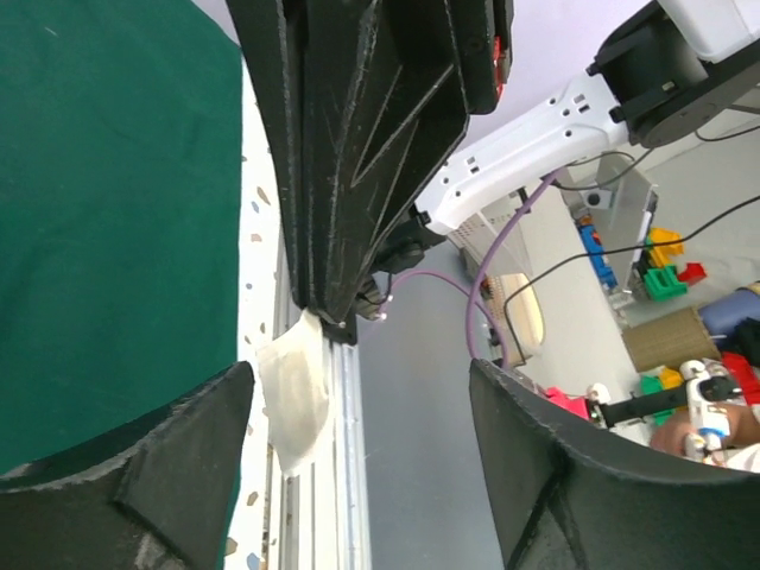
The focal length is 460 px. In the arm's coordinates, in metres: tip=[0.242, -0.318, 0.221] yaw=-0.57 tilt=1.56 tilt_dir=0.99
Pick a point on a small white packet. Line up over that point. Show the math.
Small white packet: pixel (291, 362)
Going straight down, the gripper lands at: (58, 492)
Error right in the picture ≈ -0.030 m (measured parallel to the ground, though from here the point appears right of the landing spot)
Error up in the picture ≈ -0.014 m (measured parallel to the ground, though from here the point appears above the landing spot)
Picture right, in the arm's axes = (cos(yaw), sin(yaw)) = (cos(-0.57), sin(-0.57)) = (0.842, -0.540)
Picture up, in the arm's axes = (-sin(yaw), cos(yaw)) = (0.540, 0.842)
Move = error right × picture right + error up × picture up = -0.030 × (0.842, -0.540) + (-0.014) × (0.540, 0.842) = (-0.033, 0.004) m
Target = tip + move = (0.242, -0.318) + (-0.033, 0.004) = (0.209, -0.314) m
Length of the move = √((-0.033)² + 0.004²) = 0.033 m
Lined up before moving (within 0.02 m)? 0.033 ≥ 0.02, so no
